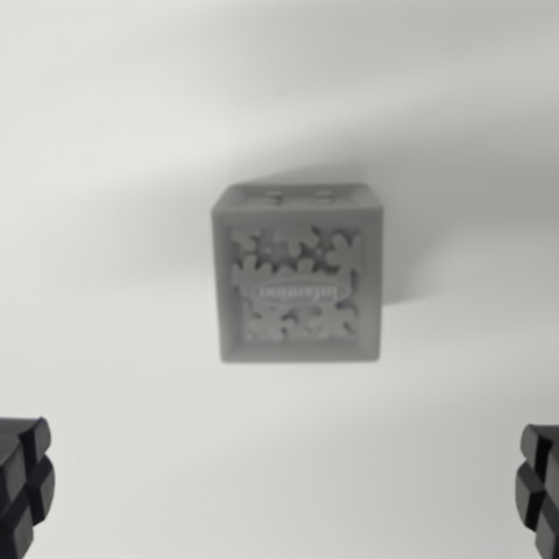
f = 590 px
To grasp the grey cube at x=299, y=250, what opening width is needed? A rough figure will do. Tell me briefly.
Probably around 5 cm.
Quick one: depth of the grey cube at x=299, y=250? A rough figure will do. Tell me briefly.
Depth: 19 cm.
